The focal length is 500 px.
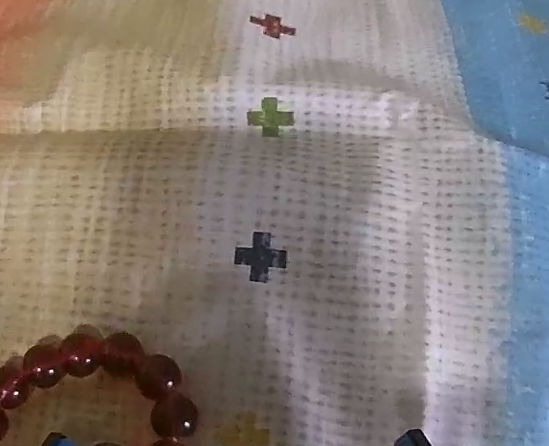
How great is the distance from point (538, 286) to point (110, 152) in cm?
15.7

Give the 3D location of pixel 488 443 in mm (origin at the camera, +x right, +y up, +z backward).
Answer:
(67, -64, -131)

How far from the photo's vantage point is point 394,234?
0.16 metres

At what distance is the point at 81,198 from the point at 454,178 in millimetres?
129

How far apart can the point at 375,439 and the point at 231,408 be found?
42 millimetres

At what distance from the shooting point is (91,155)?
0.17 m

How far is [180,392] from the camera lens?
0.436 ft

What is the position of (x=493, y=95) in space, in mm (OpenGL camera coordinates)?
(97, 60, -203)

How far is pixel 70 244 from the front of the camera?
6.07 inches

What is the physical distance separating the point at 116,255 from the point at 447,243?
0.11m

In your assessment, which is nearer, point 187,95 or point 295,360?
point 295,360

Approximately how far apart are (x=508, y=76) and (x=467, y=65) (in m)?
0.02

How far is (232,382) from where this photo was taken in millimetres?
136

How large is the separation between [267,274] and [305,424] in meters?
0.05

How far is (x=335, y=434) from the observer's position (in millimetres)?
130

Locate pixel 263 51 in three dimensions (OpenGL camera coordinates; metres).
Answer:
(-0.004, 0.072, -0.199)

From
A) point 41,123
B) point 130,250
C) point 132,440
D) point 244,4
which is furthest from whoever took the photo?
point 244,4

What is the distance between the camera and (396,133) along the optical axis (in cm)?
17.7

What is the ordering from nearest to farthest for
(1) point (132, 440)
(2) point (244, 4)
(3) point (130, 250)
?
1. (1) point (132, 440)
2. (3) point (130, 250)
3. (2) point (244, 4)

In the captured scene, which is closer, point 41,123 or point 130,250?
point 130,250

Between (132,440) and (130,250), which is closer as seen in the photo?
(132,440)

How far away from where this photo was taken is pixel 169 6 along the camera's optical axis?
0.702 feet

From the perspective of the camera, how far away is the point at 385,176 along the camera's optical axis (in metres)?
0.17
